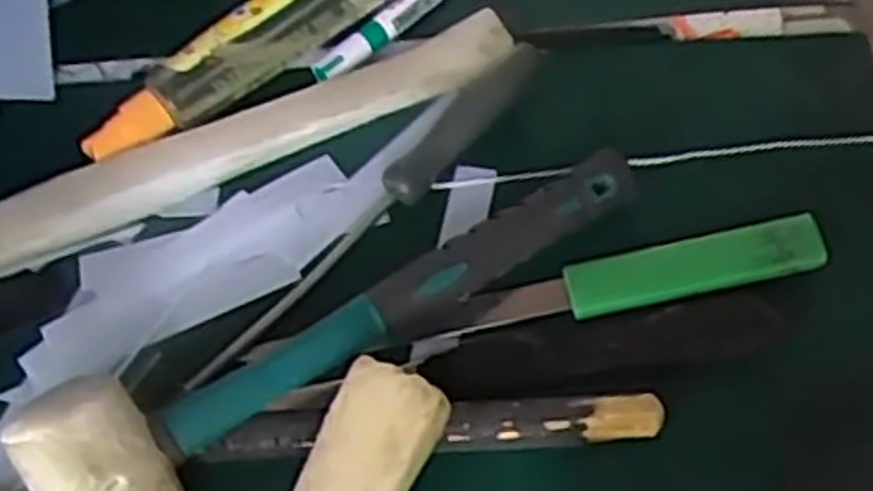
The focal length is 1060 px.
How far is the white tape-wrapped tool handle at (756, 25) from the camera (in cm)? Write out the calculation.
Endpoints: (660, 28), (852, 18)
True size ≈ 10.4 cm
Apparent size = √((852 - 660)² + (28 - 18)²) = 192 px
Depth = focal length × true size / apparent size = 1060 × 10.4 / 192 = 57.4 cm
